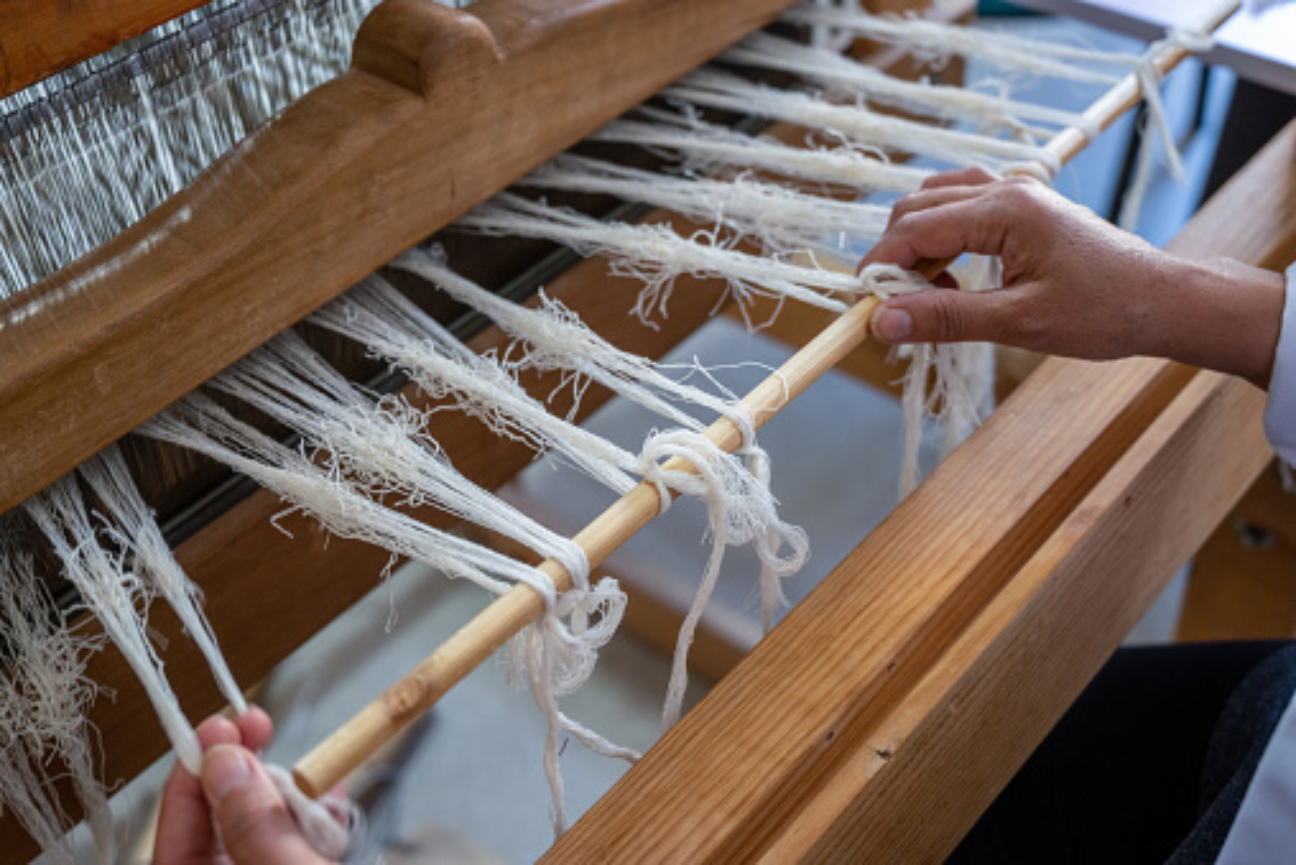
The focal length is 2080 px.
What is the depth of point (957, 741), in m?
0.972
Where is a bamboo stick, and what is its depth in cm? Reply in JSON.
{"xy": [529, 600], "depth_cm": 87.7}
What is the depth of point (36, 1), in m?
0.908
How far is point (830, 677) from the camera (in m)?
0.957
